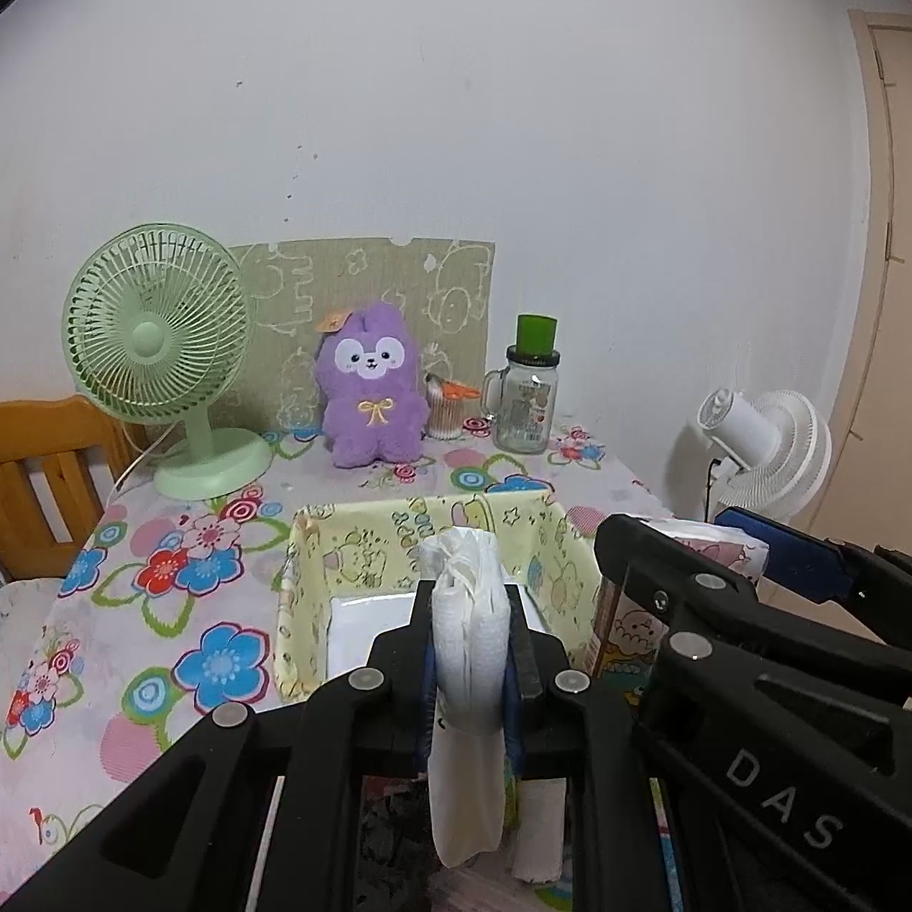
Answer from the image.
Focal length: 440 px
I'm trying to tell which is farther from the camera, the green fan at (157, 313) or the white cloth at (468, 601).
The green fan, I'd say.

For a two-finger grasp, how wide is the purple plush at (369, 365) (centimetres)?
Around 12.2 cm, I'd say.

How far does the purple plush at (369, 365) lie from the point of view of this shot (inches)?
The purple plush at (369, 365) sits about 21.3 in away.

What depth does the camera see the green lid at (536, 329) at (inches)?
Around 21.2 in.

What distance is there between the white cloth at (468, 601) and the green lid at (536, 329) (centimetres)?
Roughly 50.0 cm.

